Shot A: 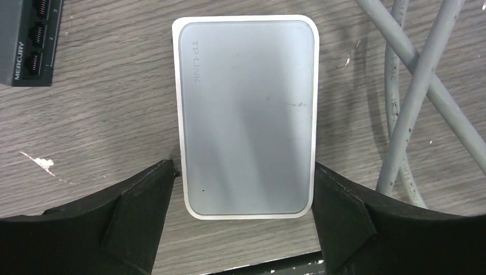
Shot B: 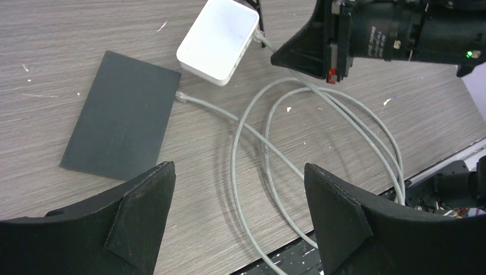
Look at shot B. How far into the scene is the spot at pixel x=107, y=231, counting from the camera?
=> Around 3.0 inches.
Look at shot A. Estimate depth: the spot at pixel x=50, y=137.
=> It's about 5.8 inches away.
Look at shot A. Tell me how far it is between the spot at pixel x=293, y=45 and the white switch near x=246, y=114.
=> Roughly 1.5 inches in a straight line.
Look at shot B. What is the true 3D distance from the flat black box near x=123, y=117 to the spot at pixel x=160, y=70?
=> About 3.3 inches.
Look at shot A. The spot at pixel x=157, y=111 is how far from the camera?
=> 5.7 inches, roughly.
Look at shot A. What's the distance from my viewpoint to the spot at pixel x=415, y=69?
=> It's 3.8 inches away.
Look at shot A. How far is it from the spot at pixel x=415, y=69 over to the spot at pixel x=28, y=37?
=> Roughly 6.8 inches in a straight line.
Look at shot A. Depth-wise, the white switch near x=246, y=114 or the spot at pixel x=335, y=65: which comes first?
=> The white switch near x=246, y=114 is closest.
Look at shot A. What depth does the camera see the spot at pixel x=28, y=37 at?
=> It's roughly 4.6 inches from the lens.
